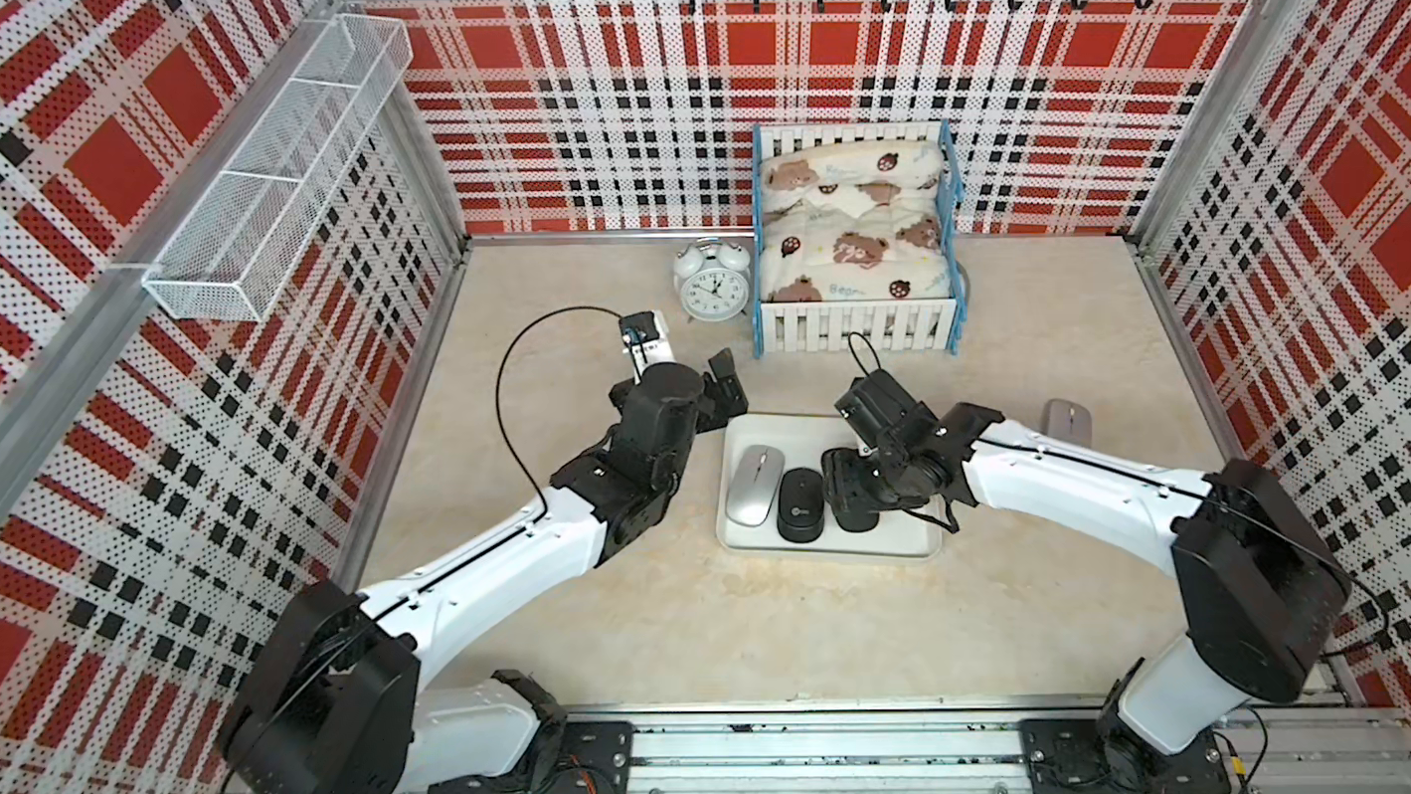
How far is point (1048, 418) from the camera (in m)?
1.00
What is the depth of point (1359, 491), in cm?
83.0
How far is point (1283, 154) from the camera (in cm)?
95.0
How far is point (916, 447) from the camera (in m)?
0.64
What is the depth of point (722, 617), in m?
0.85
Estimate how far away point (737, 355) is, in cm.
108.3
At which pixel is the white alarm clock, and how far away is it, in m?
(714, 279), 1.063 m
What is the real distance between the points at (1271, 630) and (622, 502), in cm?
45.8
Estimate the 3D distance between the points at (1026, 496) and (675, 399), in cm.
29.6
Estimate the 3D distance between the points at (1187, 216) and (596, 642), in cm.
106.9
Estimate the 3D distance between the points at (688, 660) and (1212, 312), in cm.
89.8
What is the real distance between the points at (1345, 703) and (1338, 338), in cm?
41.0
